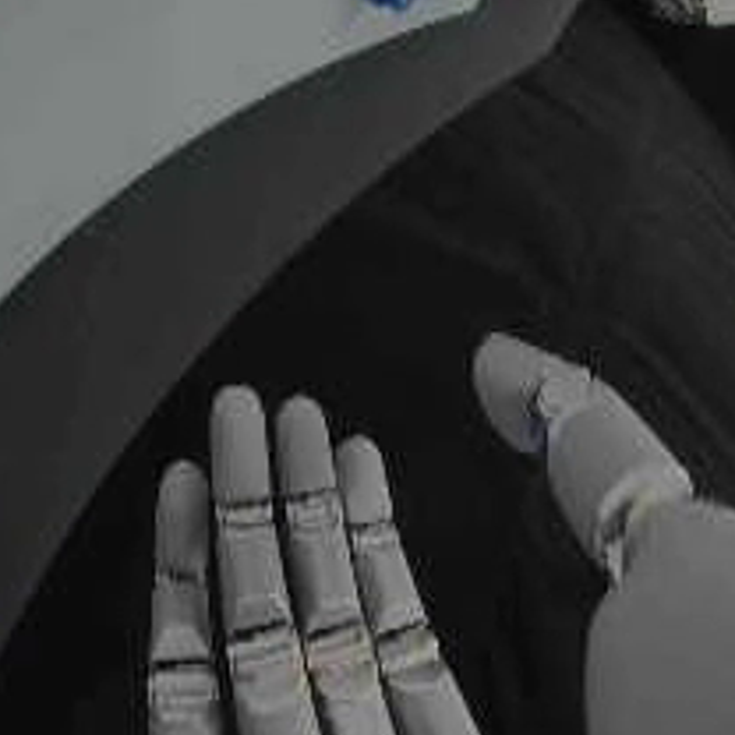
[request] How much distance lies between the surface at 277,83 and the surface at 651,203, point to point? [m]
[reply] About 1.376 metres
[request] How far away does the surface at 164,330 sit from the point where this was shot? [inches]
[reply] About 9.6 inches
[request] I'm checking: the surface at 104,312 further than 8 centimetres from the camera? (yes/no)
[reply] Yes
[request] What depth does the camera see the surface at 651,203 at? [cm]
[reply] About 123.0 centimetres
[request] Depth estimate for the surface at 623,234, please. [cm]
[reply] About 109.8 centimetres
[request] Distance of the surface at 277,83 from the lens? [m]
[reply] About 0.203 metres
